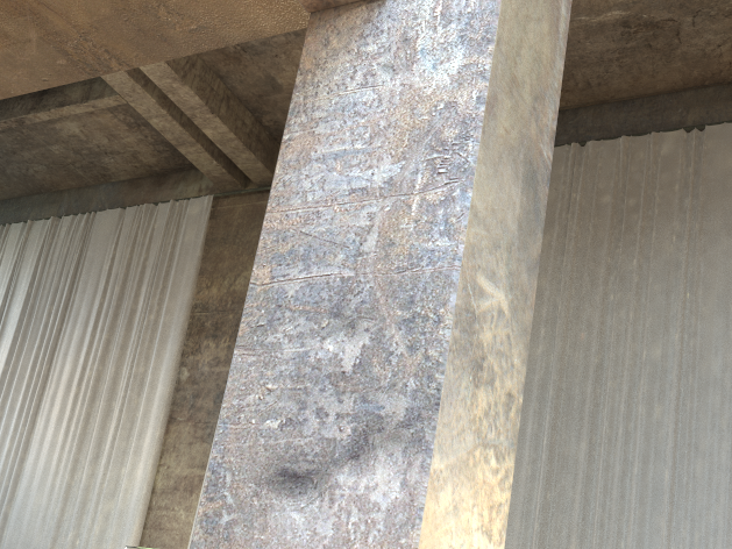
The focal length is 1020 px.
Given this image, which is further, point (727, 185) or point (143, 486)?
point (143, 486)

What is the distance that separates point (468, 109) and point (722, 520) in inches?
335

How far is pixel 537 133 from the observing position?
357cm

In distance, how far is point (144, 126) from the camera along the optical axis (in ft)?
52.4

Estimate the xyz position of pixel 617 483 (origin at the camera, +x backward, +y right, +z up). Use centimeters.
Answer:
(-1107, 272, -226)

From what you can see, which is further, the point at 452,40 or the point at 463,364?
the point at 452,40

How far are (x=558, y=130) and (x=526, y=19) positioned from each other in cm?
1059

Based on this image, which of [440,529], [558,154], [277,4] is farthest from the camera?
[558,154]

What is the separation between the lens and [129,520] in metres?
13.8

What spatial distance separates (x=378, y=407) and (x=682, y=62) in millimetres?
11083

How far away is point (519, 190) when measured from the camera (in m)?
3.38

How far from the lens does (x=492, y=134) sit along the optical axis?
320cm

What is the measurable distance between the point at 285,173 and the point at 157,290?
41.6ft

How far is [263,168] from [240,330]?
12.5 m

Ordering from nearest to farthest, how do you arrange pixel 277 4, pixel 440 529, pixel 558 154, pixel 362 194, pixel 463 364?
pixel 440 529 < pixel 463 364 < pixel 362 194 < pixel 277 4 < pixel 558 154

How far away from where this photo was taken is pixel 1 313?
56.7ft

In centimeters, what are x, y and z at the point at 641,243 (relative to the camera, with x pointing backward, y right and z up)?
(-1234, 322, 34)

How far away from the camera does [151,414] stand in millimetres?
14612

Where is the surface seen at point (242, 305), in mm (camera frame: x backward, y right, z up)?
(-15009, -1817, -456)

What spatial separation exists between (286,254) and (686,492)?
340 inches

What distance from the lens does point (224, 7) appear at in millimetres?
4582

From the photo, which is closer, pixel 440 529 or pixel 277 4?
pixel 440 529

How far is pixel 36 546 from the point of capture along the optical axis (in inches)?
568
